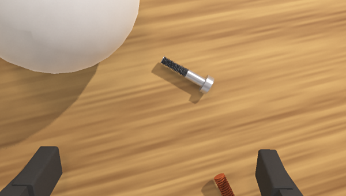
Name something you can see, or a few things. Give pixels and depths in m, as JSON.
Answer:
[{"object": "ball", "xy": [46, 5], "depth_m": 0.096}, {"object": "bolt", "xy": [190, 75], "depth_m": 0.156}]

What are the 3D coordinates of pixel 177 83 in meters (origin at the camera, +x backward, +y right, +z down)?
(-0.163, 0.003, -0.008)

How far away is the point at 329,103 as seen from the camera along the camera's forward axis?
17.2 centimetres

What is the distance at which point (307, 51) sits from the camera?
0.172m

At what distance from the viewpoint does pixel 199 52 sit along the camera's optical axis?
165mm

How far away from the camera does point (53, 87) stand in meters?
0.155

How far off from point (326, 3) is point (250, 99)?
72 millimetres

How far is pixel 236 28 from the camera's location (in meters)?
0.167

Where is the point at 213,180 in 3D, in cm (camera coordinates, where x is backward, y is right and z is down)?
(-16.3, 2.1, 4.3)

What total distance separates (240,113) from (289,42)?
4.8 cm

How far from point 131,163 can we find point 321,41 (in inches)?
4.85

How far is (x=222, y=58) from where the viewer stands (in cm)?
16.6

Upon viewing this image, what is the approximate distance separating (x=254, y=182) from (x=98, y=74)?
98 mm

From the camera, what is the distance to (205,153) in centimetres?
16.3

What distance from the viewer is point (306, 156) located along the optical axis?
0.169 m
